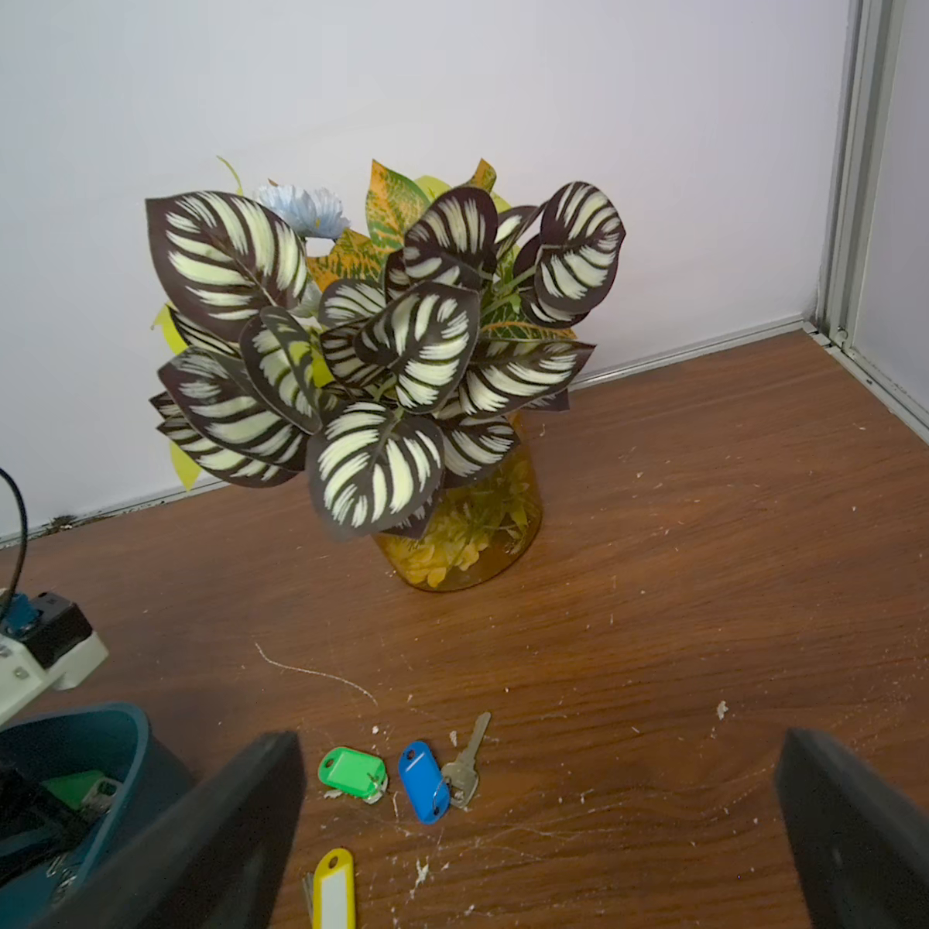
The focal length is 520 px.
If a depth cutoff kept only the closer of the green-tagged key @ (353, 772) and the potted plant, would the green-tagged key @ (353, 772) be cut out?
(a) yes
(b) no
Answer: (a)
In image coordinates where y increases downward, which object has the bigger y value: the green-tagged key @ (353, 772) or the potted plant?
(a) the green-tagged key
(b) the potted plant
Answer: (a)
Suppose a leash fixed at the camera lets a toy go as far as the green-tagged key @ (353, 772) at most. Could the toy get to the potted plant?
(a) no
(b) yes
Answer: (b)
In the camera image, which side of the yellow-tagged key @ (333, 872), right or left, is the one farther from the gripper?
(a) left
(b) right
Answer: (a)
